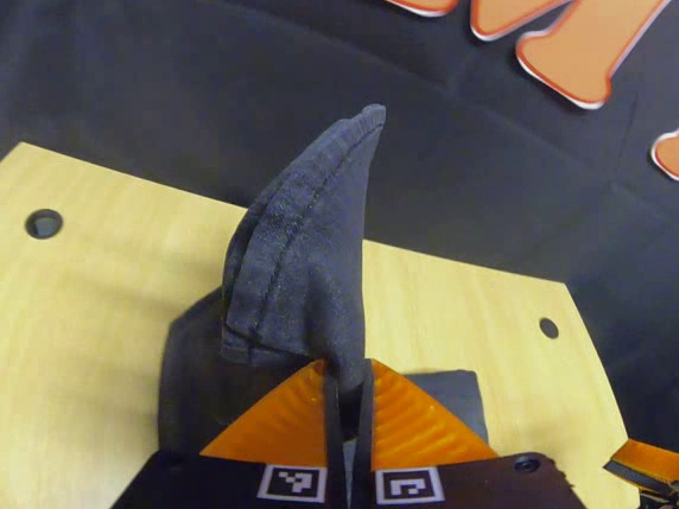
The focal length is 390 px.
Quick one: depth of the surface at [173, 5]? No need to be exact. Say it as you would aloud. thirteen inches
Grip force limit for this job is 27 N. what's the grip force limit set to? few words 27 N
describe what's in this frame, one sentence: A gripper with orange ribbed fingers pinches a folded piece of dark fabric above a light wood surface, with more dark material underneath and a black backdrop with orange lettering behind.
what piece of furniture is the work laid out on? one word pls Table
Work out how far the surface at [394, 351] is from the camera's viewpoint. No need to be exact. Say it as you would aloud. nineteen inches
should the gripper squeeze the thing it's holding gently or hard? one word Gently
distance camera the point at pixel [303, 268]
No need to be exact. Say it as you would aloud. six inches
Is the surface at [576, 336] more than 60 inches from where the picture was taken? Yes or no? no
